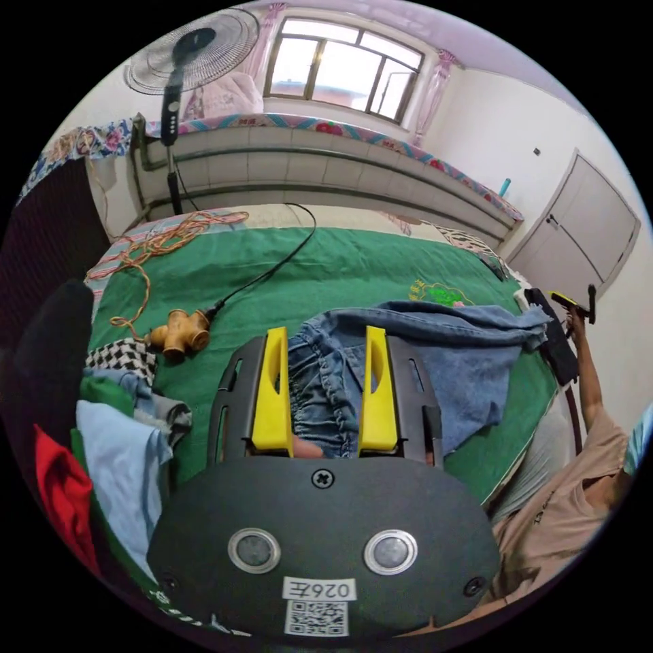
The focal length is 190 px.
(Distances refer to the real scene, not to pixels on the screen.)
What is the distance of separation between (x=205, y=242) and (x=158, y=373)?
0.377 metres

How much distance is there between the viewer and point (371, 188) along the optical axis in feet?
4.072

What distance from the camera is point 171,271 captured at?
1.223ft

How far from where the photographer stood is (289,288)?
17.37 inches

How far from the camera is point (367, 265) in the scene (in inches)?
21.44

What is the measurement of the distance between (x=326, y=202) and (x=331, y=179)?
0.603 feet

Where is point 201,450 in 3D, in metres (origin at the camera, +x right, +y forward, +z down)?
(-0.201, 0.231, 0.186)

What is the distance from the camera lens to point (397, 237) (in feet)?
2.239

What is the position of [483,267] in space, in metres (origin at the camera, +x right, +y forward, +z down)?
(0.837, 0.797, -0.356)

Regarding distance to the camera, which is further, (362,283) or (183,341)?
(362,283)

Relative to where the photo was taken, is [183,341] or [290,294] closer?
[183,341]

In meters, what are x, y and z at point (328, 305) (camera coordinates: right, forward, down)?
(0.000, 0.432, -0.064)

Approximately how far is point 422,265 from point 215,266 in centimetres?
66.3

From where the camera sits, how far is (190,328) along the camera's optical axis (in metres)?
0.294

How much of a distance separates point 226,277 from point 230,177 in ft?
3.546

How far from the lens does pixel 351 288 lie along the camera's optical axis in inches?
19.15

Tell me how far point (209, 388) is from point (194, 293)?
0.768 ft

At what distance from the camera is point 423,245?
70.6 cm

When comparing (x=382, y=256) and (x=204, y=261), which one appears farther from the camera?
(x=382, y=256)

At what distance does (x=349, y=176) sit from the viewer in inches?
44.20

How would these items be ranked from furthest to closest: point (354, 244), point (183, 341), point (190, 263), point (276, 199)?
point (276, 199)
point (354, 244)
point (190, 263)
point (183, 341)

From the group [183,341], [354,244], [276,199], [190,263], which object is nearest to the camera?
[183,341]

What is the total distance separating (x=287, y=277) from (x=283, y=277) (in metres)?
0.010
